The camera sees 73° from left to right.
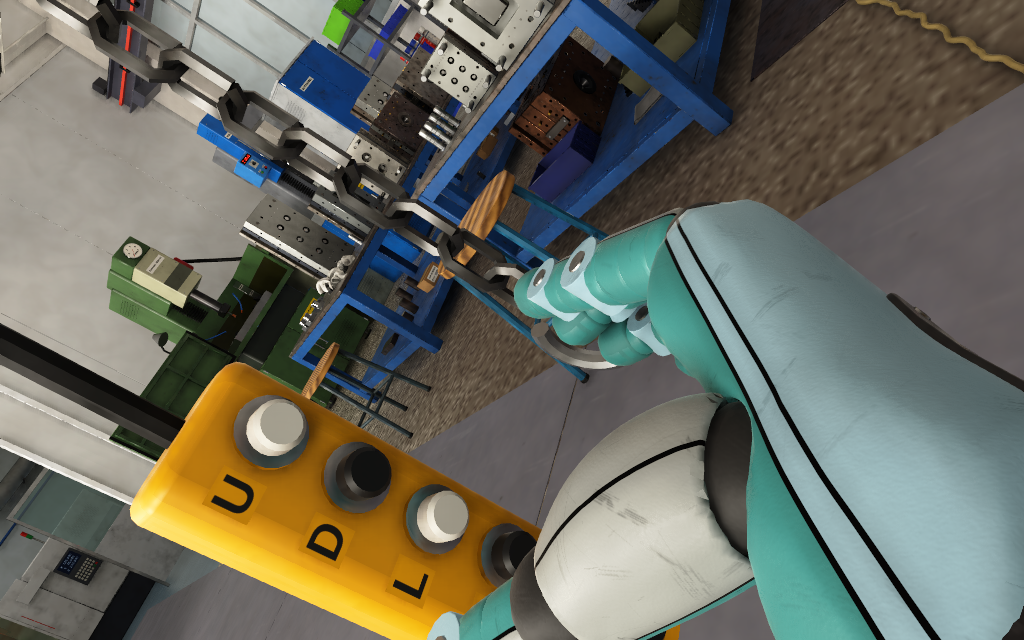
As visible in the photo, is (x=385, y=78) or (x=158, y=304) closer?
(x=158, y=304)

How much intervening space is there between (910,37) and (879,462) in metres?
1.605

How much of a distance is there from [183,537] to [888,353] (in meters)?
0.231

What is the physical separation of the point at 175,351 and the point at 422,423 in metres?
2.753

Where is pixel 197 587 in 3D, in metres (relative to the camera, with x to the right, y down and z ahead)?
(-3.067, 2.609, 6.755)

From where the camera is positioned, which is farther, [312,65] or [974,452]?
[312,65]

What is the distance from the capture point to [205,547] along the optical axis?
0.788 feet

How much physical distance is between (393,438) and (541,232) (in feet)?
4.410

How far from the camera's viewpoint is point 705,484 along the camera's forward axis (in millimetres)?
94

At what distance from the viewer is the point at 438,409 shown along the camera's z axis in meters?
2.841

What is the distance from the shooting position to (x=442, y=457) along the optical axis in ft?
8.073

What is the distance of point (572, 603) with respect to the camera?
0.363 ft

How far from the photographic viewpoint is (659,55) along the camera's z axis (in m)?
1.815

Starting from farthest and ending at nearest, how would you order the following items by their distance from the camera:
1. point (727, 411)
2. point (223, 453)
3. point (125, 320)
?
point (125, 320) → point (223, 453) → point (727, 411)

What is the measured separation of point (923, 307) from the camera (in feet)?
3.226

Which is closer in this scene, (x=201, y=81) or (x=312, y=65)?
(x=312, y=65)

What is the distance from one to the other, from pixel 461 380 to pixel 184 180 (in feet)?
19.769

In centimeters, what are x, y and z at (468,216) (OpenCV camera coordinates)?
(-11.1, -26.4, 176.5)

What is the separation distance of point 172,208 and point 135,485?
2893 millimetres

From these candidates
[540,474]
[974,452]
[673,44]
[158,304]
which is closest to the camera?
[974,452]

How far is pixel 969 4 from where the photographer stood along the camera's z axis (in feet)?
4.156

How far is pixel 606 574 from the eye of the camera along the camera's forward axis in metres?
0.104

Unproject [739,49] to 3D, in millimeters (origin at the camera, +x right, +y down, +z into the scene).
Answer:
(696, -827, 2118)
